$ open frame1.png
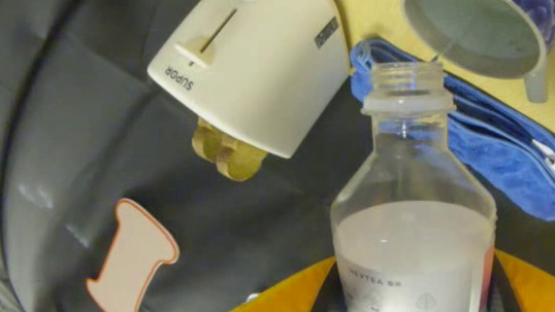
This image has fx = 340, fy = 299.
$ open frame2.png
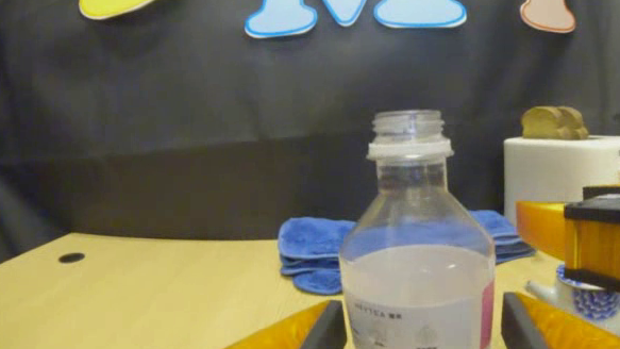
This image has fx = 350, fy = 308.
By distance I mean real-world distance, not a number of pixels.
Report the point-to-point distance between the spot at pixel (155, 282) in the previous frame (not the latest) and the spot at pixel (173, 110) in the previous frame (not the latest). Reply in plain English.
Roughly 0.328 m in a straight line.
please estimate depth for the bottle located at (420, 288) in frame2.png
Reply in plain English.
The camera is 0.107 m from the bottle located at (420, 288) in frame2.png.
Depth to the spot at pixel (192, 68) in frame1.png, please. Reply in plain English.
Estimated at 0.289 m.
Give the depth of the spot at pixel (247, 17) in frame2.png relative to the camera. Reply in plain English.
Depth: 0.515 m.
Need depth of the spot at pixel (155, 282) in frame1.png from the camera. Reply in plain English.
Looks like 0.518 m.
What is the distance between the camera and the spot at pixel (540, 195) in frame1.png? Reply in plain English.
0.309 m.
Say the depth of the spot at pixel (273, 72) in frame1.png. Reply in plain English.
The camera is 0.300 m from the spot at pixel (273, 72) in frame1.png.
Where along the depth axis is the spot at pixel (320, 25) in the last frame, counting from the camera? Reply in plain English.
0.502 m or so.
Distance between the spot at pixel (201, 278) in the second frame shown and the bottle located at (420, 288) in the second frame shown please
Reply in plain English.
My estimate is 0.397 m.
